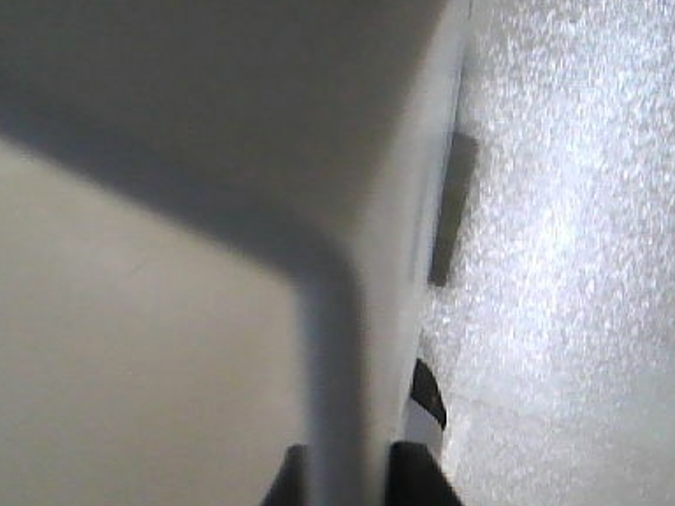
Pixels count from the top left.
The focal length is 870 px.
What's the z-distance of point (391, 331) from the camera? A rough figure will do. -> About 3 in.
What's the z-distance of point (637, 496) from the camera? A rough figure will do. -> About 27 in.
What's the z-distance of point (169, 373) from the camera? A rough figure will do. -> About 13 in.
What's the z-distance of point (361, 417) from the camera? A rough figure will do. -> About 3 in.
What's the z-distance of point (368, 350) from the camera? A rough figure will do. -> About 4 in.
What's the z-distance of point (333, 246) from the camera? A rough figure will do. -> About 4 in.
